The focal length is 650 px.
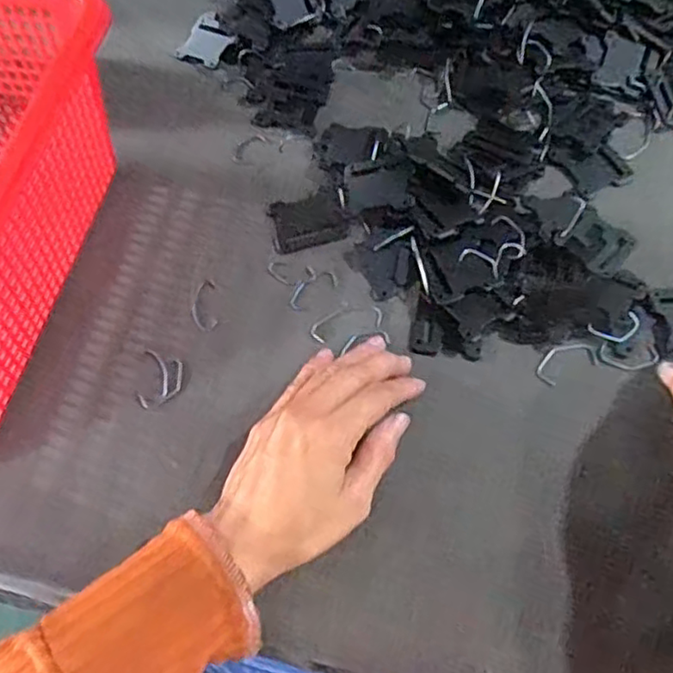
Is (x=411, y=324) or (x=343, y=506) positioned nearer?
(x=343, y=506)

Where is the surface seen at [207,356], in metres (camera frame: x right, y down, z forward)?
(-0.081, 0.013, 0.406)

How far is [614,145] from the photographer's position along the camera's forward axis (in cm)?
46.8

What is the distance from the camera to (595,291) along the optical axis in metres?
0.40

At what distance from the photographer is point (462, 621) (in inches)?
13.06

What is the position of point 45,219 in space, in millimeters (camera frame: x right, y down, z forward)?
(-171, -68, 379)

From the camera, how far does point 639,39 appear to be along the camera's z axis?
1.651 feet

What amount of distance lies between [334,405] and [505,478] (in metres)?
0.11

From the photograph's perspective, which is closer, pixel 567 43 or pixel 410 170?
pixel 410 170

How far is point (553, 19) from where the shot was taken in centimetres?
50.5

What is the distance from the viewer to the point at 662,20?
1.676 ft

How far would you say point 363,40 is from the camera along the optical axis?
0.52 m

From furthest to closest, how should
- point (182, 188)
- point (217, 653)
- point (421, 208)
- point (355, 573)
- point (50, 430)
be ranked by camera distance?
point (182, 188) → point (421, 208) → point (50, 430) → point (355, 573) → point (217, 653)

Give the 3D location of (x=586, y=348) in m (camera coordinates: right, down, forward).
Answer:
(0.153, 0.008, 0.395)

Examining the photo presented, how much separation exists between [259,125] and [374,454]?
0.942ft

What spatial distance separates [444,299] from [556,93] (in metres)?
0.21

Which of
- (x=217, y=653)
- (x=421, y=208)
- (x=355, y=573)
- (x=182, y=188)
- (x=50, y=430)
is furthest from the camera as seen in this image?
(x=182, y=188)

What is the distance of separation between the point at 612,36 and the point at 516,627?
43.8 cm

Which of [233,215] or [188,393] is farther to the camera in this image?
[233,215]

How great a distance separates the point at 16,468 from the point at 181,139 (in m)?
0.26

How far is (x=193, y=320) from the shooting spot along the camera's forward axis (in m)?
0.42

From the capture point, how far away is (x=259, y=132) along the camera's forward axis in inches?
19.52

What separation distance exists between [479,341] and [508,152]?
156 mm
